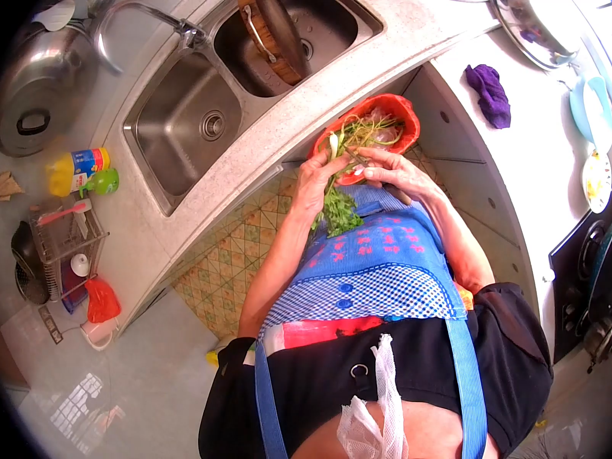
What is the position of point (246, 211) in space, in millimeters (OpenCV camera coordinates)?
(-363, -107, 1394)

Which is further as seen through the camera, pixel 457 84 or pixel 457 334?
pixel 457 84

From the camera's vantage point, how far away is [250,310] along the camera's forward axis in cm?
36.0

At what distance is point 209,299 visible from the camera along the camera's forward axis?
1.76 meters

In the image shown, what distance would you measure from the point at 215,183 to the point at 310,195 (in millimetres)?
290

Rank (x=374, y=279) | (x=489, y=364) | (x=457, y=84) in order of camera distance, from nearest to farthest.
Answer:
(x=489, y=364), (x=374, y=279), (x=457, y=84)

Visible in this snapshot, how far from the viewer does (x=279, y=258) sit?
0.36 m

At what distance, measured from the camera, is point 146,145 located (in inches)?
27.49

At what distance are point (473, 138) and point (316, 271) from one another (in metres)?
0.51

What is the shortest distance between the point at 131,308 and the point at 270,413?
1.05m

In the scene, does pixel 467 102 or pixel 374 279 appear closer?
pixel 374 279

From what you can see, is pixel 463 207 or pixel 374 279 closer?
pixel 374 279

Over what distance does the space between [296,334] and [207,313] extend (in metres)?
1.93

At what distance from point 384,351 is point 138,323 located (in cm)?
214.6

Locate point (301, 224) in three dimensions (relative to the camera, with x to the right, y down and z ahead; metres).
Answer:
(-0.006, -0.008, 0.365)

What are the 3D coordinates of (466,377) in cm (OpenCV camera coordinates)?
(12.8, 12.3, 13.1)

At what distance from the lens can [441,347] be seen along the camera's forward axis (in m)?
0.16

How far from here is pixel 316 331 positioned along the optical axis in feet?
0.72

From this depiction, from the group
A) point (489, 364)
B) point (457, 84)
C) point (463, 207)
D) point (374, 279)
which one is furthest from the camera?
point (463, 207)

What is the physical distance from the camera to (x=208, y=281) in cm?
169.0

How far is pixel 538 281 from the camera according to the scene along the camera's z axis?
0.43m

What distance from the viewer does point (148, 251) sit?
0.67 m

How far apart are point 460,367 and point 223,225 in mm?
1468
